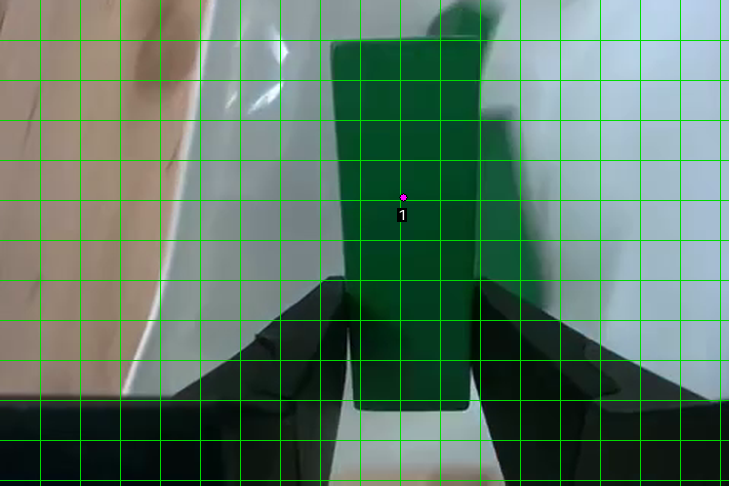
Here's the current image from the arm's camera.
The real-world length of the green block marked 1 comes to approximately 7.2 cm.
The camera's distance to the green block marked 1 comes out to 8.8 cm.
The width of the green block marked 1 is 2.4 cm.
